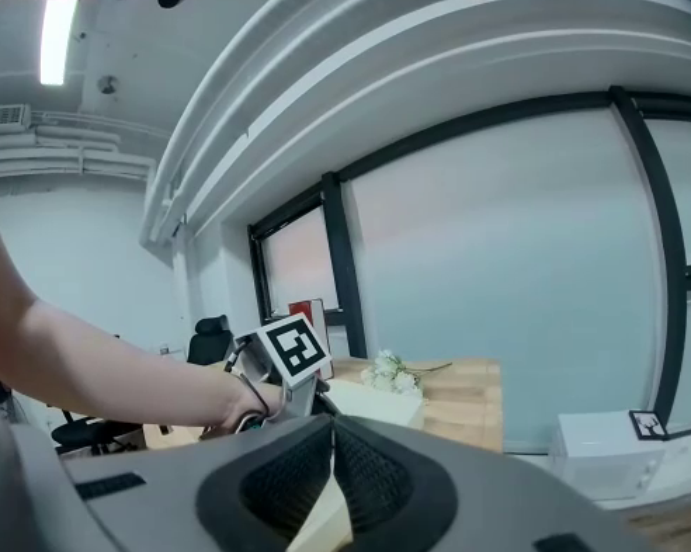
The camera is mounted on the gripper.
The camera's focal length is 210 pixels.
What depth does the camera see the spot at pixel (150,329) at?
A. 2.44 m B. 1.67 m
B. 1.67 m
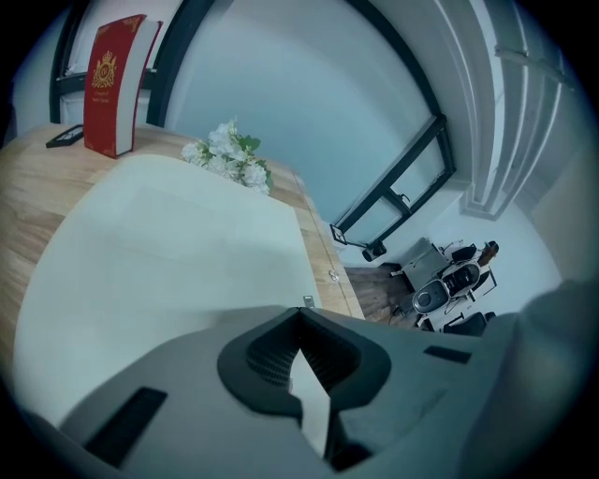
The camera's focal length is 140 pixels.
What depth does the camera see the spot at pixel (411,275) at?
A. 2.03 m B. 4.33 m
A. 2.03 m
